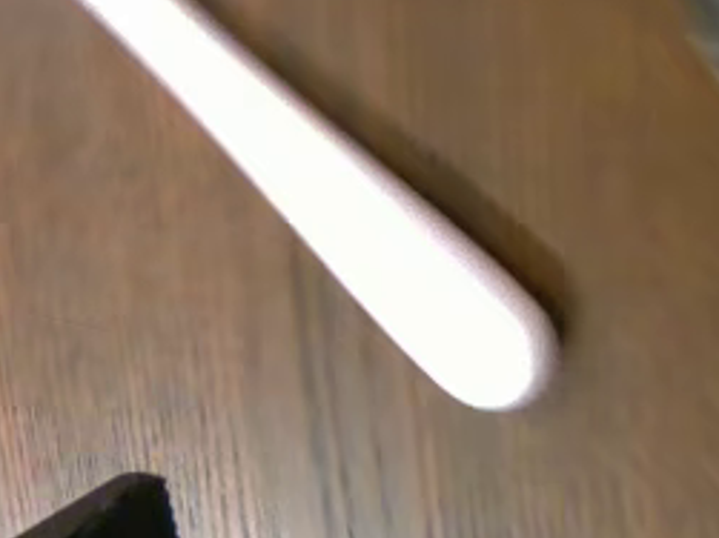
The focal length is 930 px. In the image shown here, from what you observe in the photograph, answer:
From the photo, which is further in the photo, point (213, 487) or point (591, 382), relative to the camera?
point (213, 487)

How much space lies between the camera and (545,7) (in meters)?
0.15

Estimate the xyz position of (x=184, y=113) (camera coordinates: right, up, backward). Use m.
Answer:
(-0.029, 0.028, -0.172)

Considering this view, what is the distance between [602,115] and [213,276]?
0.247 ft

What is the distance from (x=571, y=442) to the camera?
162mm

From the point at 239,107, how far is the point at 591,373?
0.08m

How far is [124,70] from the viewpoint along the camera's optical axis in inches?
6.83

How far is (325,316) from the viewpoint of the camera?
171mm

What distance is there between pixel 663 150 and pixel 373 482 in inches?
3.13

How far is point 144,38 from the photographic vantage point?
170mm

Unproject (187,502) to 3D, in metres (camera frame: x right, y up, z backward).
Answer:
(-0.030, -0.043, -0.189)

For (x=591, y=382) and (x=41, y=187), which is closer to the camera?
(x=591, y=382)

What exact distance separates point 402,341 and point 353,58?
49mm

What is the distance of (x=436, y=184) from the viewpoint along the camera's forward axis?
0.523ft

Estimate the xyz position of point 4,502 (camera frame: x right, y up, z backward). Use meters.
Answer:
(-0.066, -0.044, -0.201)

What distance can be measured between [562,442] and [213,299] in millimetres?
67

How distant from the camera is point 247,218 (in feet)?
0.56

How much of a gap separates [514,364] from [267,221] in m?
0.05

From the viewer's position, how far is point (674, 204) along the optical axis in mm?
147

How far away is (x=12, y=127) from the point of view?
0.600 ft
